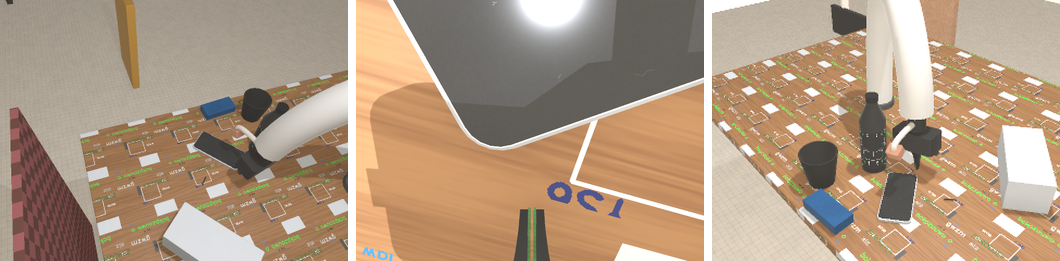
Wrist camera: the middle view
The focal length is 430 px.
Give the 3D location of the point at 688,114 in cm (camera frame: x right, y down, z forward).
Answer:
(3.9, -0.4, 10.4)

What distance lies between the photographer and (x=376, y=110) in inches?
4.46

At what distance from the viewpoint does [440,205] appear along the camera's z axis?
12.6 centimetres

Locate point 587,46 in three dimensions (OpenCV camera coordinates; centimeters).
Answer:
(1.2, -1.8, 9.1)

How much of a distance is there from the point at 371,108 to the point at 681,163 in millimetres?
82

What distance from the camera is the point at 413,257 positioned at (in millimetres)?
137

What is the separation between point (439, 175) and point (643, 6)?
7.0 cm

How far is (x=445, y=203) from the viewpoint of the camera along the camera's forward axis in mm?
125

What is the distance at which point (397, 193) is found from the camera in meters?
0.125

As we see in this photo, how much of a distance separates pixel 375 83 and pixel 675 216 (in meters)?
0.087

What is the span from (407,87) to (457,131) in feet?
0.056

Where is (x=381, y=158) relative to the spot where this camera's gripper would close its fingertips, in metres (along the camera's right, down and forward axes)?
(-0.042, -0.017, 0.002)

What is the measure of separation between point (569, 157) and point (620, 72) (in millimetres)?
30

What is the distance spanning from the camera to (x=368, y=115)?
114 millimetres

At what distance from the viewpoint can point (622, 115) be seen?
0.106 meters

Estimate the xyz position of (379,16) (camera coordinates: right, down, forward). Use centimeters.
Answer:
(-3.5, -2.7, 10.2)

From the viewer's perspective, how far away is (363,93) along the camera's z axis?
0.366 feet

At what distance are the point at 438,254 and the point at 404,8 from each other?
7.8cm

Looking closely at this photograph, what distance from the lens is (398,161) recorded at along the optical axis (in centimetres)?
12.0

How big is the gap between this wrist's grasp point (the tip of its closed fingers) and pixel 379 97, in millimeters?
51
